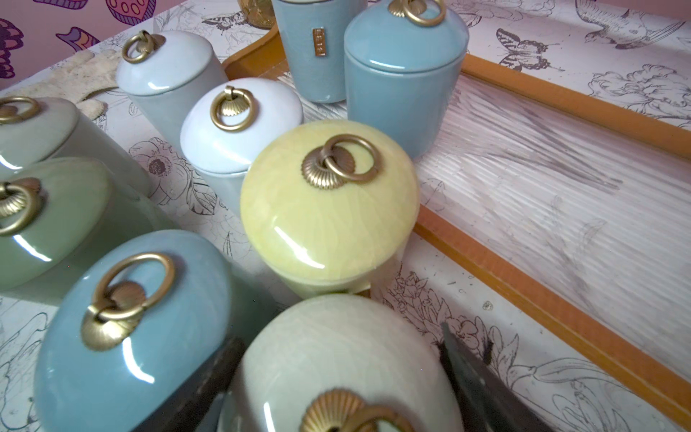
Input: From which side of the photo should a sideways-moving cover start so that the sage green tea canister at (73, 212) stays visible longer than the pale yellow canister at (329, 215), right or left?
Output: right
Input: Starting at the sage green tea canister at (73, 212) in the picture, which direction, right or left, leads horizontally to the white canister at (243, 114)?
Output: right
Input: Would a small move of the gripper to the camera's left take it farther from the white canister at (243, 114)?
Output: no
